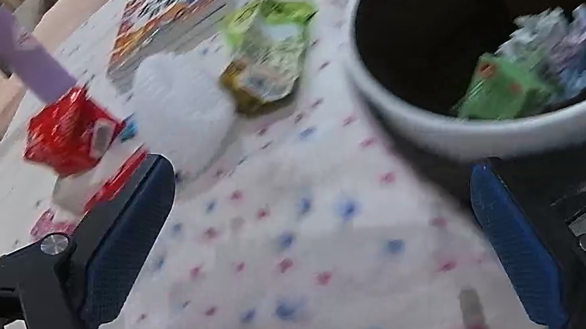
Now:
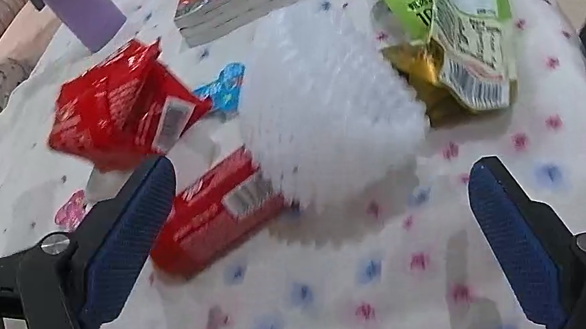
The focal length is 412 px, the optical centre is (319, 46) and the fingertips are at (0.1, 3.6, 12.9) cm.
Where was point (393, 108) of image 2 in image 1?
[211, 108]
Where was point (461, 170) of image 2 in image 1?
[266, 140]
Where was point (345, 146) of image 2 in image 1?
[189, 136]
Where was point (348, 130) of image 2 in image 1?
[188, 126]
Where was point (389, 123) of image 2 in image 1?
[208, 118]
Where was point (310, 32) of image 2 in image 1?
[170, 69]
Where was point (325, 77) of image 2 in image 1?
[173, 95]
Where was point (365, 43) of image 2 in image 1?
[202, 70]
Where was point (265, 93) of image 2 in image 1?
[142, 110]
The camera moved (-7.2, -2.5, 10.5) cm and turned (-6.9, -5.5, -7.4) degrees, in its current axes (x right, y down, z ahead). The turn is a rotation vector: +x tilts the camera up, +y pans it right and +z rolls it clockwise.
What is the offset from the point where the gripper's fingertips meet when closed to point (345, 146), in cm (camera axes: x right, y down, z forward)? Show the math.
Match in image 1: (189, 136)
Lens distortion: too large to triangulate
Depth by eye ~ 14.2 cm
Right of the camera = (x - centre x) * depth / focal length = (345 - 319) * 14.2 / 412 = 0.9 cm
Down from the camera = (y - centre y) * depth / focal length = (146 - 46) * 14.2 / 412 = 3.4 cm
From the fingertips = (right, down, depth) - fingertips = (0.9, 3.4, 14.2) - (0.1, 3.6, 12.9) = (0.8, -0.2, 1.3) cm
Is that point where the fingertips would close? maybe
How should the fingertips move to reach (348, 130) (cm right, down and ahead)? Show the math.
Match in image 1: (188, 126)
Lens distortion: too large to triangulate
Depth by eye ~ 14.0 cm
Right of the camera = (x - centre x) * depth / focal length = (348 - 319) * 14.0 / 412 = 1.0 cm
Down from the camera = (y - centre y) * depth / focal length = (130 - 46) * 14.0 / 412 = 2.9 cm
From the fingertips = (right, down, depth) - fingertips = (1.0, 2.9, 14.0) - (0.1, 3.6, 12.9) = (0.9, -0.7, 1.1) cm
Is that point where the fingertips would close? maybe
